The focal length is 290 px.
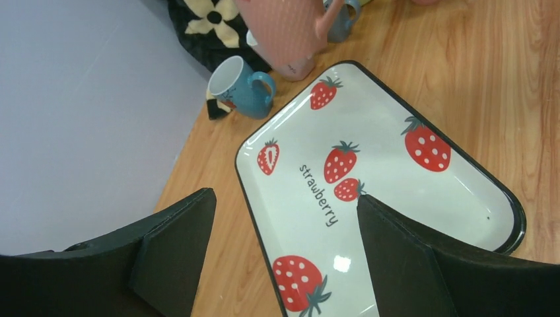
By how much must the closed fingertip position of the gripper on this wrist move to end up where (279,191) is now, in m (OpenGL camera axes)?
(-0.007, -0.027, -0.286)

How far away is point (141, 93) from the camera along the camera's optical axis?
1.980 feet

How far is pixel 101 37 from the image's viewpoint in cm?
54.3

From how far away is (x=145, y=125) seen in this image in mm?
613

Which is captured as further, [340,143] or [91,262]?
[340,143]

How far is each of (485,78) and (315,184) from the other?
0.795 ft

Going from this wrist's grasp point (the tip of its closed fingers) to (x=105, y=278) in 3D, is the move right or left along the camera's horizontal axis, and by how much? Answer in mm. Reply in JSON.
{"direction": "left", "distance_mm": 39}

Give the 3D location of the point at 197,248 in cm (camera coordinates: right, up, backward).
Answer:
(-3.8, -3.8, -12.4)

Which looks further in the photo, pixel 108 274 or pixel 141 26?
pixel 141 26

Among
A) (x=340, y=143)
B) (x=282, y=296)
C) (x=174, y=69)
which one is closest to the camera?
(x=282, y=296)

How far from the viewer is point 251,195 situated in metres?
0.451

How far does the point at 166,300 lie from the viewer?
0.310 feet

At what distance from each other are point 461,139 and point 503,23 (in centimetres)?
16.5

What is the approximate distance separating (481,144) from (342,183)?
161 mm

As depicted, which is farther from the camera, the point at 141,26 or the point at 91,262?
the point at 141,26

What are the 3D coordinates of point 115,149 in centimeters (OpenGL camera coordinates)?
(-34.1, 2.4, -57.1)

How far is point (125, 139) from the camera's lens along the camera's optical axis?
1.914 feet

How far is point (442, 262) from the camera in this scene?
0.067 m

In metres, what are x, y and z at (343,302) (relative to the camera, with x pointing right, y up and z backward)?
(0.064, -0.154, -0.308)

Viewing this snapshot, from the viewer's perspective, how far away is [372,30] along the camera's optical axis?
0.480 m

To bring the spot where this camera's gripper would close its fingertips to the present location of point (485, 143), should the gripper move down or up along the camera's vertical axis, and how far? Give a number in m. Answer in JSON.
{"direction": "up", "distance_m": 0.037}

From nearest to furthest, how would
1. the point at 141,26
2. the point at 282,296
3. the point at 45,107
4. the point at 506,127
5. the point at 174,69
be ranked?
1. the point at 506,127
2. the point at 282,296
3. the point at 45,107
4. the point at 141,26
5. the point at 174,69

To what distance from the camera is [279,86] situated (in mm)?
562

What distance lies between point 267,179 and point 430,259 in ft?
1.288

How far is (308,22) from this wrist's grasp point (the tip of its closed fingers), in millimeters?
163

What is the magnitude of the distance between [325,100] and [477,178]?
0.251m

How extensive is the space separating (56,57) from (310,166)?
483 mm
